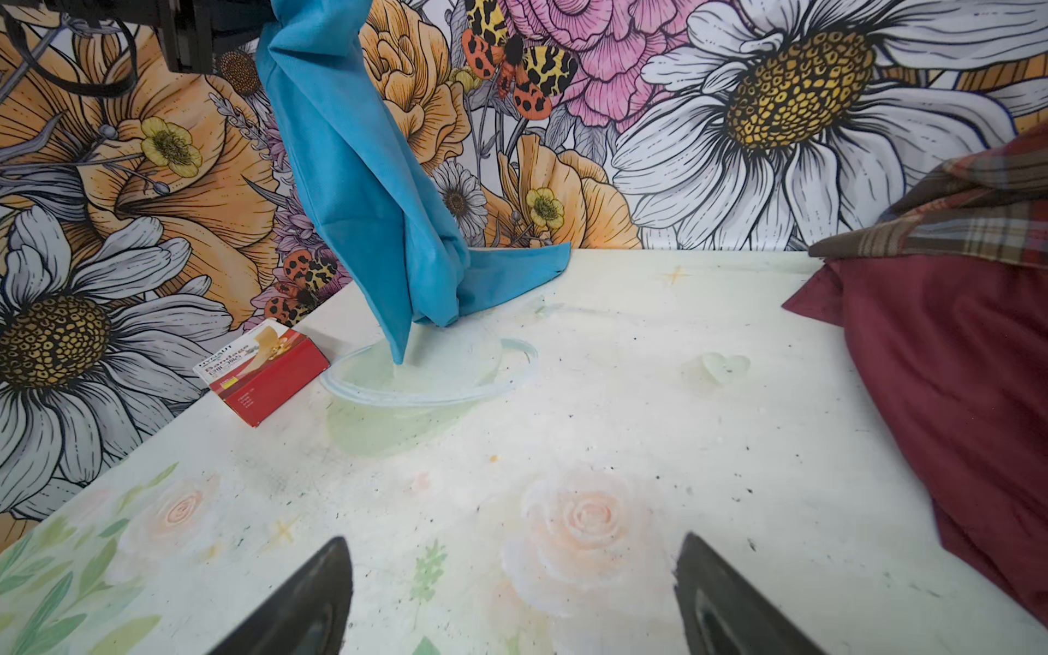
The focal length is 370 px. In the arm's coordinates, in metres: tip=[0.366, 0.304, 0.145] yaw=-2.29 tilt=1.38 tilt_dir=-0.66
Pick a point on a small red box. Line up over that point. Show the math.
Small red box: pixel (271, 362)
Going straight down, the gripper lands: below the image
Gap right in the image ≈ -0.308 m
Gap up in the image ≈ 0.276 m
Image right, in the arm's axes = (cos(yaw), sin(yaw)) = (cos(-2.29), sin(-2.29)) = (-0.659, -0.752)
Image up, in the arm's axes = (-sin(yaw), cos(yaw)) = (0.752, -0.659)
Move = gap right × image right + gap up × image up = -0.308 × (-0.659, -0.752) + 0.276 × (0.752, -0.659) = (0.411, 0.050) m
Goal = tip + move = (0.366, 0.304) + (0.411, 0.050) = (0.777, 0.354) m
Distance to move = √(0.411² + 0.050²) = 0.414 m
Lined up already (within 0.02 m)? 0.414 ≥ 0.02, so no
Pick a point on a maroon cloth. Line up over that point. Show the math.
Maroon cloth: pixel (944, 321)
Going straight down, the gripper lands: below the image
Gap right in the image ≈ 0.244 m
Gap up in the image ≈ 0.135 m
Image right, in the arm's axes = (cos(yaw), sin(yaw)) = (cos(-2.29), sin(-2.29)) = (-0.659, -0.752)
Image up, in the arm's axes = (-sin(yaw), cos(yaw)) = (0.752, -0.659)
Move = gap right × image right + gap up × image up = 0.244 × (-0.659, -0.752) + 0.135 × (0.752, -0.659) = (-0.059, -0.272) m
Goal = tip + move = (0.366, 0.304) + (-0.059, -0.272) = (0.307, 0.032) m
Distance to move = √((-0.059)² + (-0.272)²) = 0.278 m
Lined up already (within 0.02 m)? 0.278 ≥ 0.02, so no
